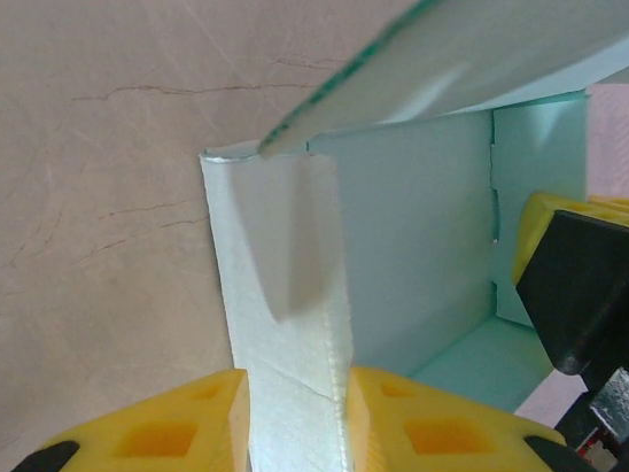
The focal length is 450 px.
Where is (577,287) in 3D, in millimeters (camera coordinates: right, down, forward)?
(88, 17, 154)

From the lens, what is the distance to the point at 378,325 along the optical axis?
0.546ft

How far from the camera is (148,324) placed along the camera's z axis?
4.20 inches

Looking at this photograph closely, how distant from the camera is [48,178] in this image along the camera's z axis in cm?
8.8

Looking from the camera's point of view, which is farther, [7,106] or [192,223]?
[192,223]

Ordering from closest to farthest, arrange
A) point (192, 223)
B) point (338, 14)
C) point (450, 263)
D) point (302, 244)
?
point (302, 244)
point (192, 223)
point (338, 14)
point (450, 263)

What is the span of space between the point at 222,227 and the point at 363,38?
81 mm

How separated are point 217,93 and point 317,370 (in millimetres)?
71

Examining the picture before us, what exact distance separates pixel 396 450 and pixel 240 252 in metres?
0.059

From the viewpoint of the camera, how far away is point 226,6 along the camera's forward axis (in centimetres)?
11.1

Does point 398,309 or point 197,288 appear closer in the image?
point 197,288

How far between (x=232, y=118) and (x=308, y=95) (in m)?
0.027

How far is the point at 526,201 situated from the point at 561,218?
3.6 cm

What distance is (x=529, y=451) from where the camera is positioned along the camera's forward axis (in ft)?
0.202

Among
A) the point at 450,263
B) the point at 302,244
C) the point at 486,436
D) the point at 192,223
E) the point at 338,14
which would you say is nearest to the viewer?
the point at 486,436

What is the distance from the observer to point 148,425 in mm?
70

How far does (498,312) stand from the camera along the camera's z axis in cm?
22.1

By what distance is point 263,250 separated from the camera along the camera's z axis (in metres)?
0.100

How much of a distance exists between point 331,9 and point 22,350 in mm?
121

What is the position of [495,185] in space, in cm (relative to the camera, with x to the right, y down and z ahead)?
(8.2, -2.3, 20.6)

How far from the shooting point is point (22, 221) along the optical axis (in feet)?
0.282

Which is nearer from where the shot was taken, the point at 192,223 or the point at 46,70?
the point at 46,70

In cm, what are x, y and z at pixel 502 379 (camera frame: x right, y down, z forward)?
(7.7, 5.9, 18.9)
